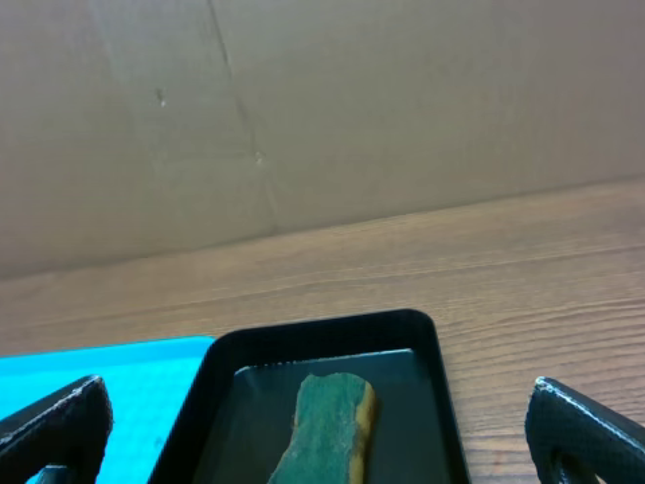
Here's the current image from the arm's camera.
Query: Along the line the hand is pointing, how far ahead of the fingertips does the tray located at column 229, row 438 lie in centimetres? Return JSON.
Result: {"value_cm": 16.0}
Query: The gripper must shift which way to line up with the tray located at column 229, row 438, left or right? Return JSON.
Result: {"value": "left"}
